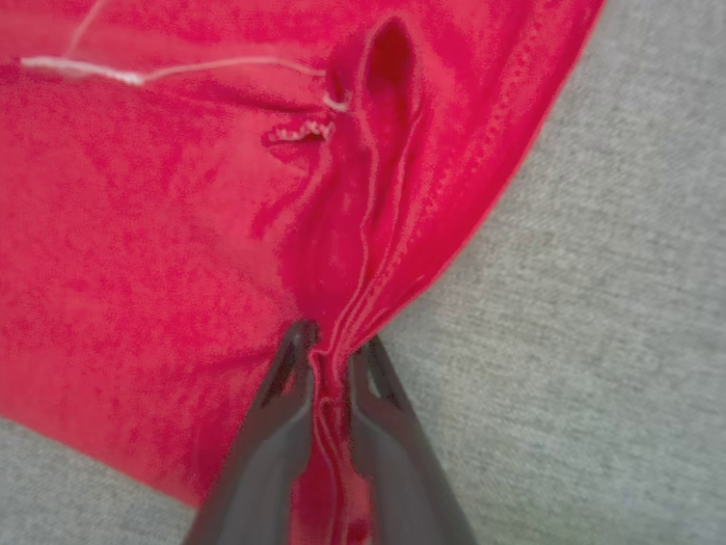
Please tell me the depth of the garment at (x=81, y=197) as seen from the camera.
Roughly 10 centimeters
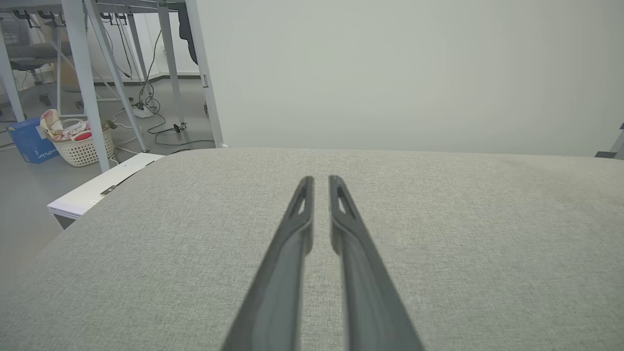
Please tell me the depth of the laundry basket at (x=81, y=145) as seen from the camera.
Roughly 112 centimeters
